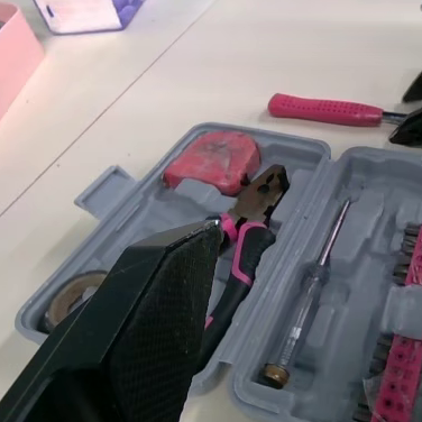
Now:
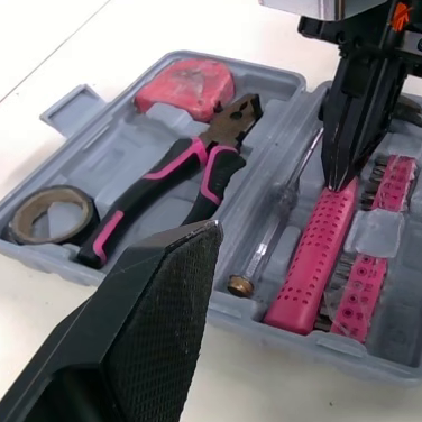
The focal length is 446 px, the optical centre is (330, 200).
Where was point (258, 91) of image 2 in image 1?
[284, 161]
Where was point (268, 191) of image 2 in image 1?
[299, 268]
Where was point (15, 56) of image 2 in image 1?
[50, 134]
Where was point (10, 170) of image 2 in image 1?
[46, 253]
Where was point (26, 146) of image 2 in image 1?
[60, 227]
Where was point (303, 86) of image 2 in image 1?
[328, 155]
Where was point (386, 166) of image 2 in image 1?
[417, 237]
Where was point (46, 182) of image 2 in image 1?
[81, 267]
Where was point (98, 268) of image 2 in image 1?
hidden
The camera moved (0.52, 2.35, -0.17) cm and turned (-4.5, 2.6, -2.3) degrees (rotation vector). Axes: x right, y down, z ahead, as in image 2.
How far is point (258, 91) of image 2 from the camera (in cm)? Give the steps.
In image 1: (284, 161)
Lens distortion: small
With the camera's turn undone = (284, 161) rotated by (4.5, -2.6, 2.3) degrees = (265, 123)
Disparity in y = 123 - 91 = 32 px
Pixels from centre = 123 - 200 = -77 px
Depth = (focal length × move down - pixels from centre × move ahead) / disparity = (446 × 2.35 - (-77) × (-0.17)) / 32 = (1048.1 - 13.09) / 32 = 1035.01 / 32 = 32.3 cm
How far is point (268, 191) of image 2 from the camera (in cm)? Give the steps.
In image 1: (299, 268)
Lens distortion: small
With the camera's turn undone = (299, 268) rotated by (4.5, -2.6, 2.3) degrees = (277, 231)
Disparity in y = 231 - 191 = 40 px
Pixels from centre = 231 - 200 = 31 px
Depth = (focal length × move down - pixels from centre × move ahead) / disparity = (446 × 2.35 - 31 × (-0.17)) / 40 = (1048.1 - (-5.27)) / 40 = 1053.37 / 40 = 26.3 cm
